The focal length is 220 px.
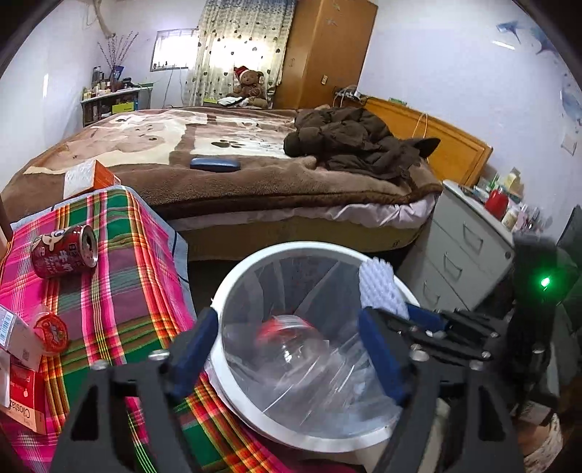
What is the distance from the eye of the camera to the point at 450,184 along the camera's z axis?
0.627 meters

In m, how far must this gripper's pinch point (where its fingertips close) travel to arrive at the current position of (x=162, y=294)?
0.145

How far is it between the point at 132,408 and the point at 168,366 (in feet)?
0.373

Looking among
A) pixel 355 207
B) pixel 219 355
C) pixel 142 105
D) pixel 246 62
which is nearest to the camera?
pixel 219 355

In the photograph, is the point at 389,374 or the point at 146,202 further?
the point at 146,202

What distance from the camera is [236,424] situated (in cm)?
12.5

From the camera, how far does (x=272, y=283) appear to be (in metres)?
0.289

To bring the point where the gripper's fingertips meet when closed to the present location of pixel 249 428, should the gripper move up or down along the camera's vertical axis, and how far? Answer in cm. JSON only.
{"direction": "down", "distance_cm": 9.9}

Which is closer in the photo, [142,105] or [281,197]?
[281,197]

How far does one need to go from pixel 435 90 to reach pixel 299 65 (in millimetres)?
1195

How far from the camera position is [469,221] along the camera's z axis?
57.4 cm

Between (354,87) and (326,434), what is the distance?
227.2 cm

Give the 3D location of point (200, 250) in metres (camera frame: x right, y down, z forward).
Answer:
(-0.219, -0.004, 0.537)

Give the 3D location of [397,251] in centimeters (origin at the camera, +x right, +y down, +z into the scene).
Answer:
(48.0, -0.3, 90.6)

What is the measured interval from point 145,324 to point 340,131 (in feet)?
2.667

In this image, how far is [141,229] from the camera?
0.262m

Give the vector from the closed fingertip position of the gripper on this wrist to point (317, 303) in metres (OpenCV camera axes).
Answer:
(0.045, 0.043, 0.204)

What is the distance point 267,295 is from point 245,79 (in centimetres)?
247.7

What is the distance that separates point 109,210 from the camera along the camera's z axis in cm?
24.9

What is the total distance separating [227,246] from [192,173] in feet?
0.671

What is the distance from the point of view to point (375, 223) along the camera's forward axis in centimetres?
68.0

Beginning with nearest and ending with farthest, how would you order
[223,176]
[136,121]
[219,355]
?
1. [219,355]
2. [223,176]
3. [136,121]

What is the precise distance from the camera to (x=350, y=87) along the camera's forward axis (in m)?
1.483

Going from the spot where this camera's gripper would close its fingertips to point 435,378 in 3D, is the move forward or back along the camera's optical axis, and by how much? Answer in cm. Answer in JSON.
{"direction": "back", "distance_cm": 7.8}

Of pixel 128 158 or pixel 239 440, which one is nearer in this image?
pixel 239 440

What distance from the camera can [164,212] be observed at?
44.0 centimetres

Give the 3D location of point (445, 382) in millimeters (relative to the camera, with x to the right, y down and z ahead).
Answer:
(54, 45, 53)
